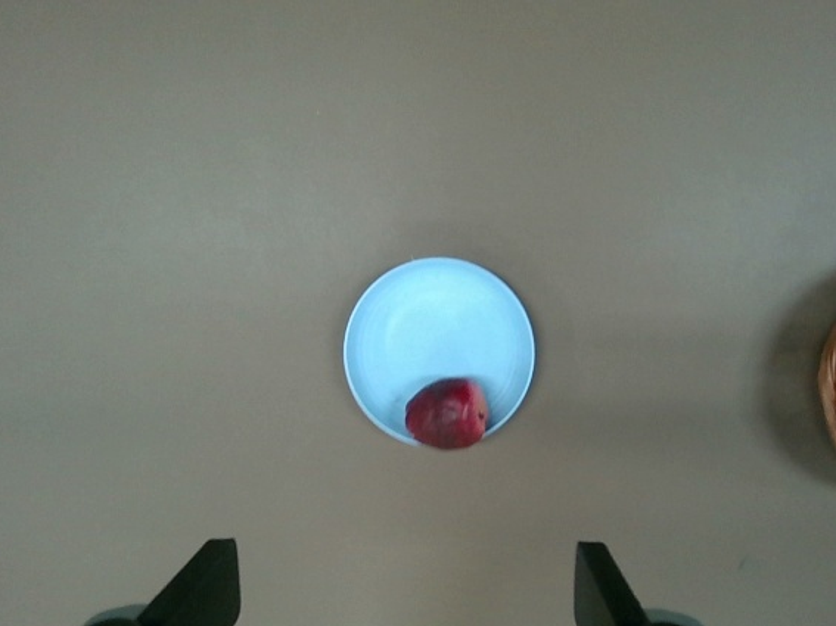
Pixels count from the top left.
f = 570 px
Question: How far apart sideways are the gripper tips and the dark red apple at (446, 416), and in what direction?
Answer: Right by 0.013 meters

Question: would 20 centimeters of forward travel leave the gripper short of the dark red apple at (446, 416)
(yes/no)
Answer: Yes

